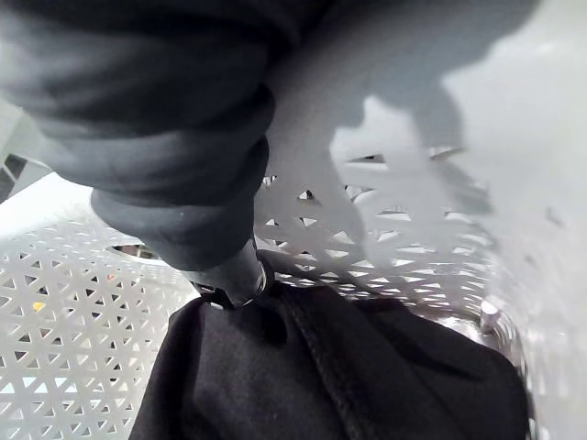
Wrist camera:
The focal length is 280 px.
(1) Tell me how far into the scene the silver digit at (230, 278) sits, measured from the camera. I need it in centimetres. No need to be exact. Spell it out.
Solution: eight centimetres
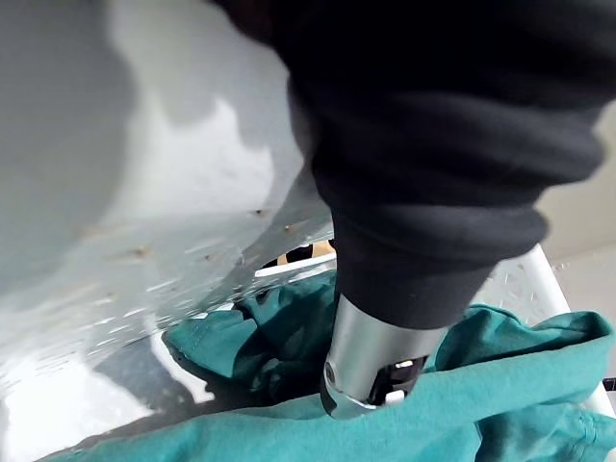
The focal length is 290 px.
(2) Tell me how far into the scene the basket wall at (144, 193) sits, measured from the camera. I need it in centimetres. No need to be exact. Spell it out.
Solution: five centimetres
